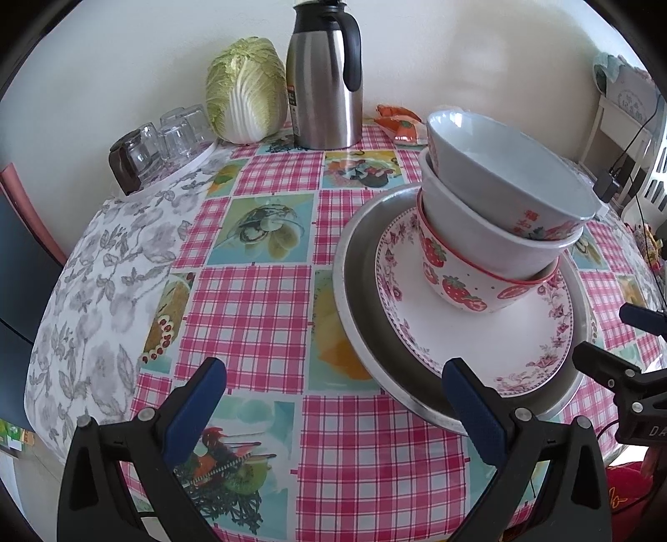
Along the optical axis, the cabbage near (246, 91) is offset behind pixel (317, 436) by 14 centimetres.
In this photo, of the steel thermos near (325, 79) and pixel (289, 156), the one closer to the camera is the steel thermos near (325, 79).
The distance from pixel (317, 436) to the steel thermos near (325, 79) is 44 centimetres.
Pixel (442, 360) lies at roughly 15 centimetres from the camera.
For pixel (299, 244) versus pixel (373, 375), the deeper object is pixel (299, 244).
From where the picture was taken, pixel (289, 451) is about 16 centimetres away.
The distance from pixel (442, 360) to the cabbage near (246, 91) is 45 centimetres.
